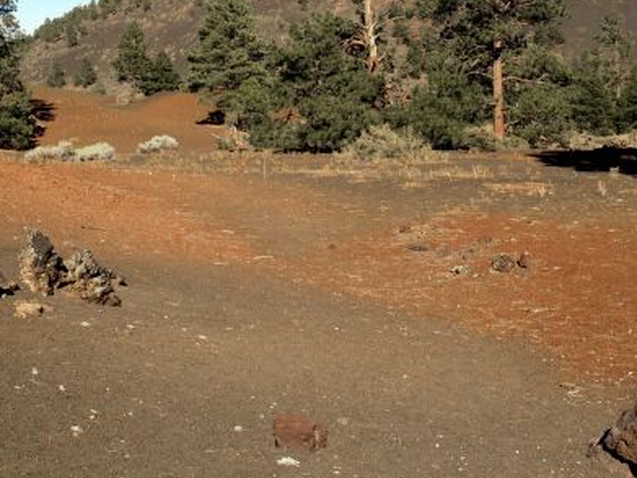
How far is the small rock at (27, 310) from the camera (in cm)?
784.0
